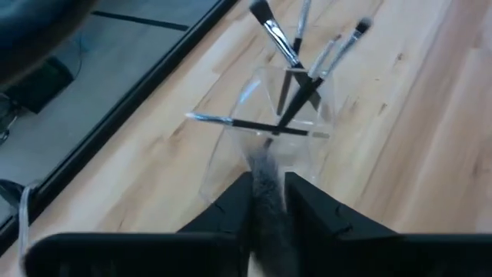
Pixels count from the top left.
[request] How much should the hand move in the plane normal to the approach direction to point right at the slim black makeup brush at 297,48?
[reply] Shift 38 mm to the right and 57 mm up.
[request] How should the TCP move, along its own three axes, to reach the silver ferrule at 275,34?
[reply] Measured from the fingertips in the gripper frame, the silver ferrule at 275,34 lies 15 mm to the right, 70 mm up and 155 mm forward.
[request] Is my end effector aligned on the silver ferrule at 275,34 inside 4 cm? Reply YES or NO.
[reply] NO
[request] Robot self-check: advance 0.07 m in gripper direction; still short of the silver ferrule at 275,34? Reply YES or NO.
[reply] YES
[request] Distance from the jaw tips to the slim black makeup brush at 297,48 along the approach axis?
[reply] 162 mm.
